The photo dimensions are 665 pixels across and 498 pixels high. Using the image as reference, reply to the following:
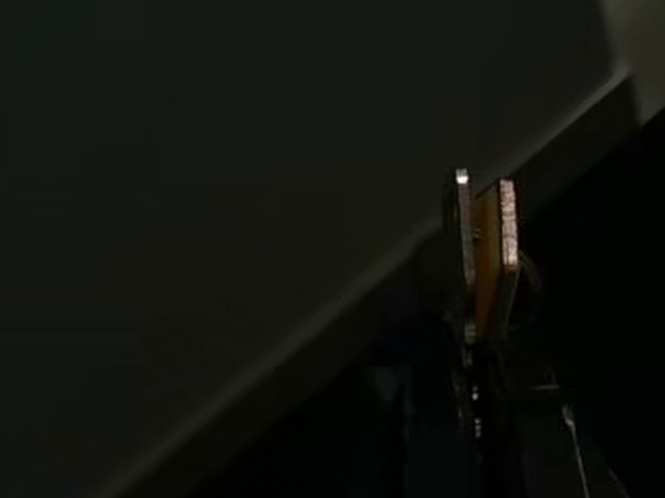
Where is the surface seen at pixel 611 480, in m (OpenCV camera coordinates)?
(0.027, 0.023, 0.081)

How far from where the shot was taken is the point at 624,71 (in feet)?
2.70

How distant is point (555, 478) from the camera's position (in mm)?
80

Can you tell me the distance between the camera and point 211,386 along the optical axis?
899 mm

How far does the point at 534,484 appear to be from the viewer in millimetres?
79

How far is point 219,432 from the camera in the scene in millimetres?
908

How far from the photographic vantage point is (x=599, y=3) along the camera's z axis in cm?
74.1

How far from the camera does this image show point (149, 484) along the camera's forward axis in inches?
35.97

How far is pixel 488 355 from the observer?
104 mm

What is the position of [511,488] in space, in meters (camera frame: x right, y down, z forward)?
(0.017, 0.023, 0.080)

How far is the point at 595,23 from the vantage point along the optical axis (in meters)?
0.76

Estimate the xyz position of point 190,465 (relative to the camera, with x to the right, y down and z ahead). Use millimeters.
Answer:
(-145, 224, 904)
